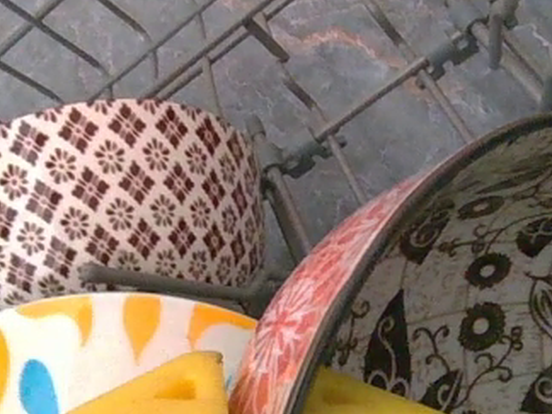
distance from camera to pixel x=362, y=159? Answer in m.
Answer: 0.27
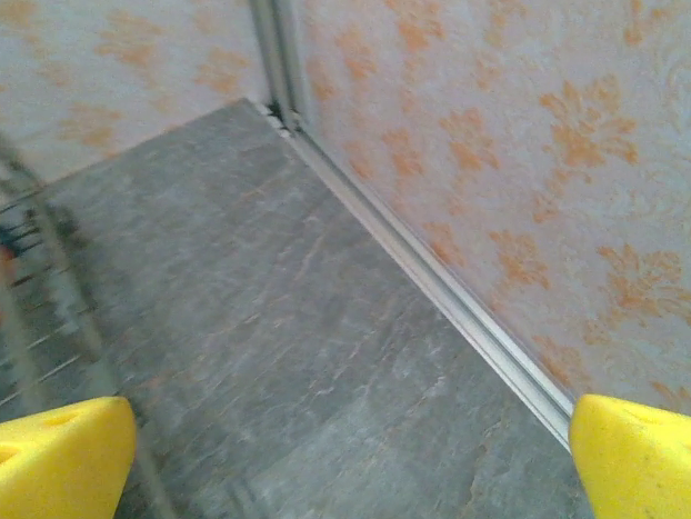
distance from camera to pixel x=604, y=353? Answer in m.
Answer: 0.29
